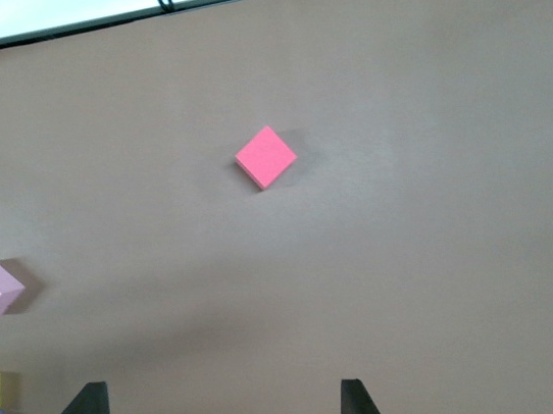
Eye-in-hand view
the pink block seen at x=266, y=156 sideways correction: 3.4 cm right
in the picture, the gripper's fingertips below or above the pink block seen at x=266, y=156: below
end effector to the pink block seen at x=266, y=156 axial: 38.6 cm
